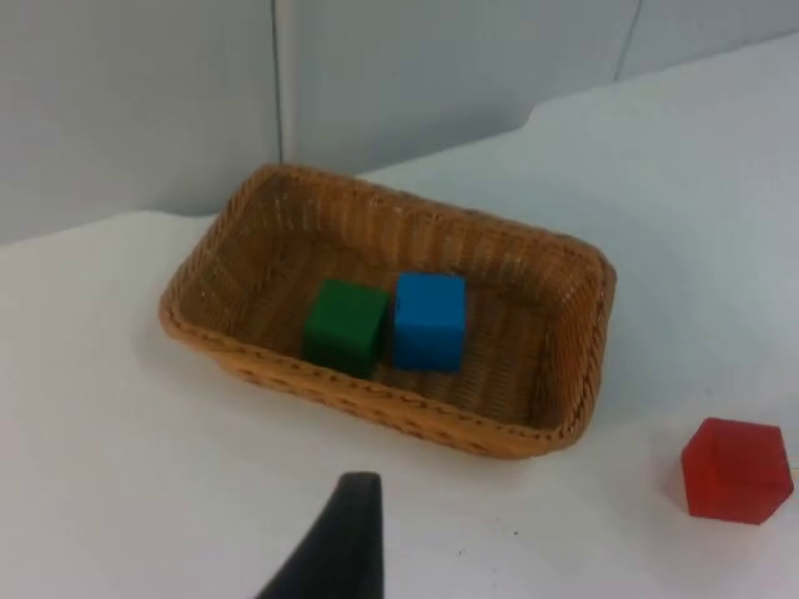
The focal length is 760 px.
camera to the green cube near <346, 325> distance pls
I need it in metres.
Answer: around 0.52 metres
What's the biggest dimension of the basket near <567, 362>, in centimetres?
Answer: around 29 centimetres
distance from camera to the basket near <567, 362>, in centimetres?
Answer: around 54 centimetres
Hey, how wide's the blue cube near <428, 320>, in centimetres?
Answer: around 5 centimetres
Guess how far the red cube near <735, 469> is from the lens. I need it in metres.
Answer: around 0.49 metres
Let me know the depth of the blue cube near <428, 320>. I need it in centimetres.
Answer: around 53 centimetres
